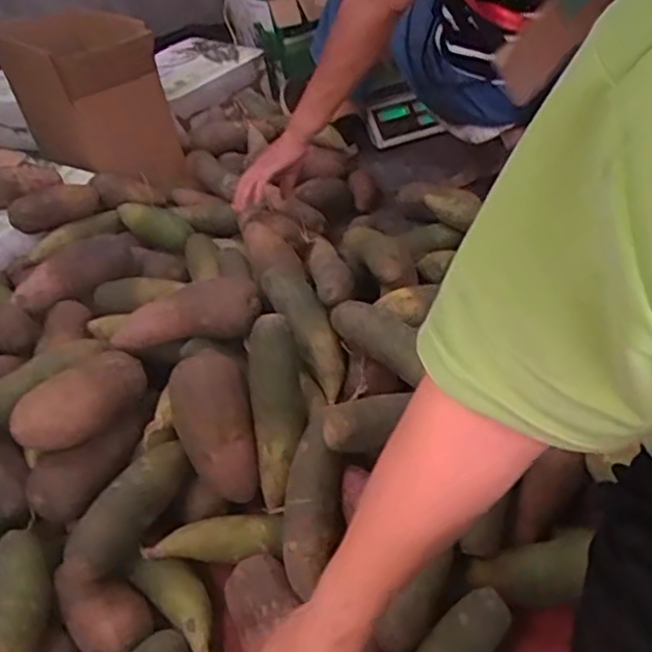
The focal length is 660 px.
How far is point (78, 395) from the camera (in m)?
0.71
